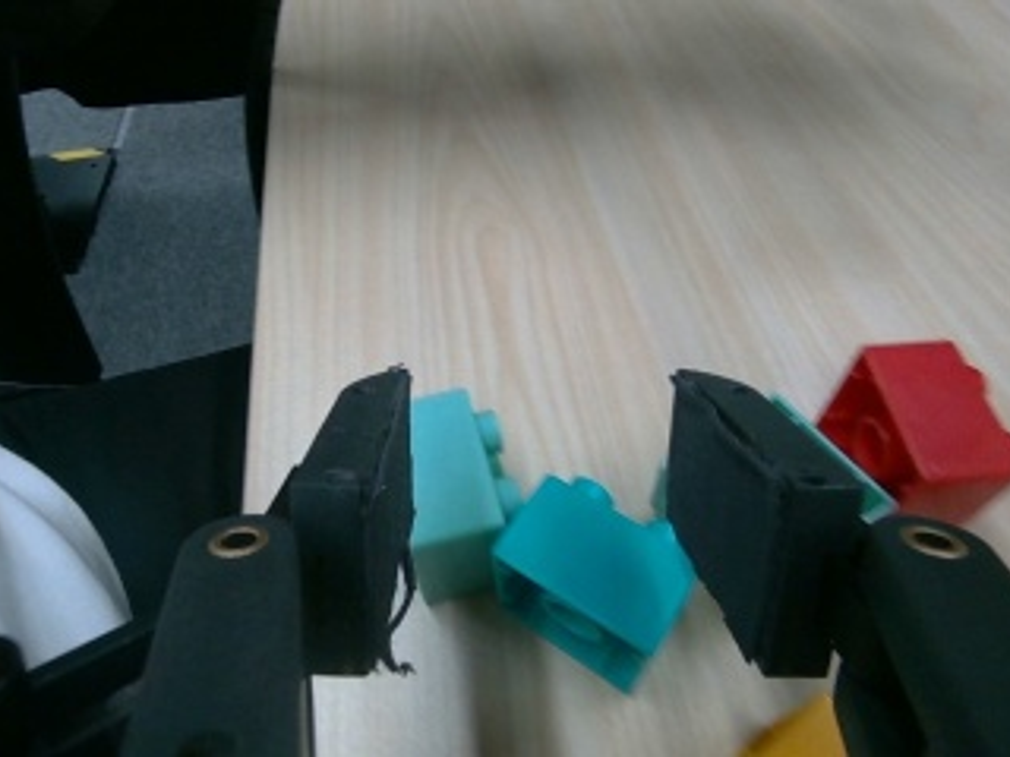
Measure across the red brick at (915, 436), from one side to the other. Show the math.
True size ≈ 2.9 cm
Edges: (874, 478), (979, 373)
Size in the image = √((979 − 874)² + (478 − 373)²) = 148 px
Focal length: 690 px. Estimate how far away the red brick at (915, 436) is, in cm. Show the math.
Distance from the camera = focal length × true size / size in the image = 690 × 2.9 / 148 = 13.5 cm
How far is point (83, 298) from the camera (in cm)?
107.0
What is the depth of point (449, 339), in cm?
18.8
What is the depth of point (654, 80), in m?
0.256
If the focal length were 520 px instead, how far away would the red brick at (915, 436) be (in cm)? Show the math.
Distance from the camera = focal length × true size / size in the image = 520 × 2.9 / 148 = 10.2 cm
